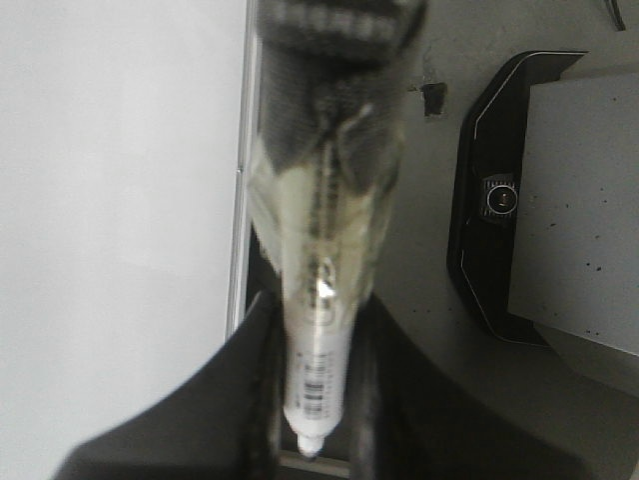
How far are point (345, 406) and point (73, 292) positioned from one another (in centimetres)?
25.1

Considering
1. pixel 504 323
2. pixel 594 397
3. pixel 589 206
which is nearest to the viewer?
pixel 589 206

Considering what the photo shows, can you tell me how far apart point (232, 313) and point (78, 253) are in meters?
0.14

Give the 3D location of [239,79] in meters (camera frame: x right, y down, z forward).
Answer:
(-0.064, -0.109, 0.387)

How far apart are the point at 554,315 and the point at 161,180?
22.10 inches

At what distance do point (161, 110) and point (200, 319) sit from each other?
16.1 cm

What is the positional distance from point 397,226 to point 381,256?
74 millimetres

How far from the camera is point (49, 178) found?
29.2 cm

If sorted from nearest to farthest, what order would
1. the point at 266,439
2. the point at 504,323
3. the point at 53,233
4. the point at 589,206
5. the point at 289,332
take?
the point at 266,439
the point at 289,332
the point at 53,233
the point at 589,206
the point at 504,323

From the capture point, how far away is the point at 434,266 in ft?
3.39

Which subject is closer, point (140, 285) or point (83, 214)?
point (83, 214)

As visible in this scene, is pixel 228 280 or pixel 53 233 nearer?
pixel 53 233

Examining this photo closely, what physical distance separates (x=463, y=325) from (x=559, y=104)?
0.51 meters

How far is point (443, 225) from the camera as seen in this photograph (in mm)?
1024

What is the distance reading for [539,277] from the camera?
0.72 m

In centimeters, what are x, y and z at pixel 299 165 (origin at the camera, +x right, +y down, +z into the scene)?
(-0.3, -0.8, 7.4)

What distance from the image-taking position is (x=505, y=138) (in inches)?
33.81

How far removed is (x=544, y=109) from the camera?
74.0cm

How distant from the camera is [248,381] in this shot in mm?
78

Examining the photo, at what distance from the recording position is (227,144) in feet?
1.26

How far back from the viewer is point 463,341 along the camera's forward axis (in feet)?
3.38

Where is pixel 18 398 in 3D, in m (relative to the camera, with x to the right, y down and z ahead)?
(-0.180, 0.107, 0.293)

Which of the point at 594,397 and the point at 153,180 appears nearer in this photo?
the point at 153,180
